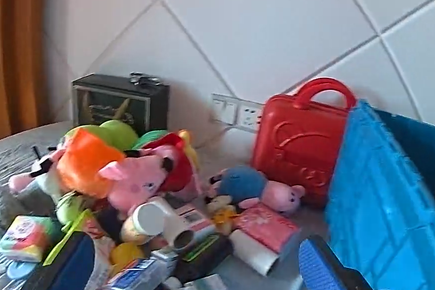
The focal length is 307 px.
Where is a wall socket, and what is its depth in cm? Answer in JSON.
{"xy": [237, 111], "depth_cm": 83.1}
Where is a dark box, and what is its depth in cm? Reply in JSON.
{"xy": [120, 103], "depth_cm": 81.9}
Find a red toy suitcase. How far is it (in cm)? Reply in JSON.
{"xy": [300, 141], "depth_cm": 63.5}
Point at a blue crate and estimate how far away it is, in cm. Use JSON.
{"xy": [420, 215], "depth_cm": 21.2}
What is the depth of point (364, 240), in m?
0.309
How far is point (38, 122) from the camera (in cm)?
100.4
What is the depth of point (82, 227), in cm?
46.3
